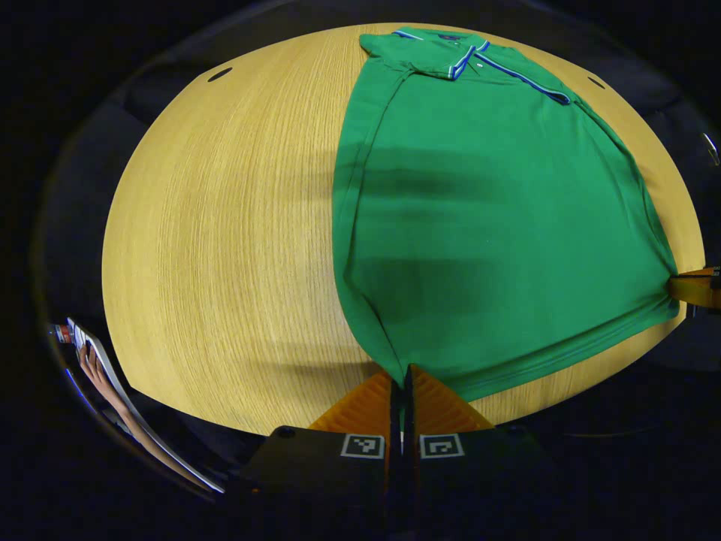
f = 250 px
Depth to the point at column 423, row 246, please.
157 millimeters
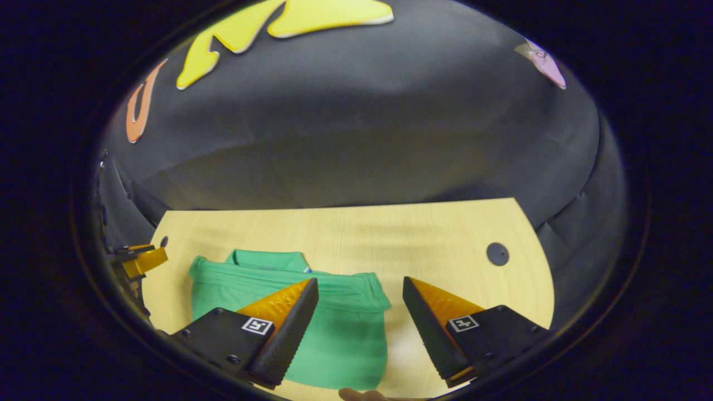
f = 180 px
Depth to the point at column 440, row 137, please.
219 millimeters
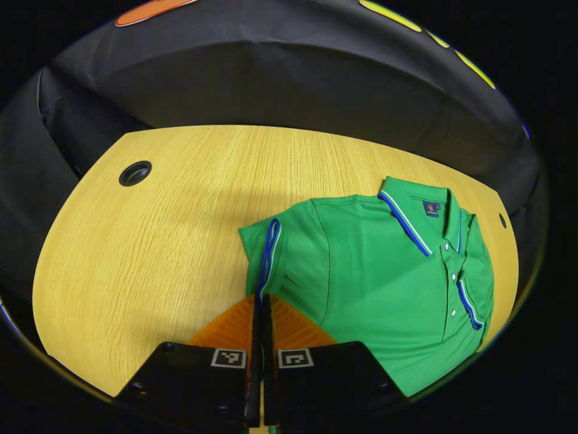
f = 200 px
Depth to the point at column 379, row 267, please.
164 millimeters
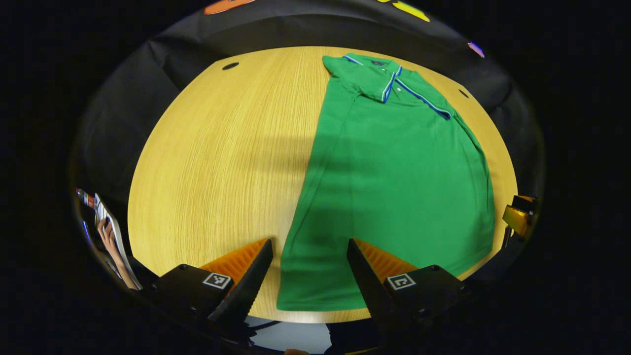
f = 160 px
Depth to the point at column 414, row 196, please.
164 millimeters
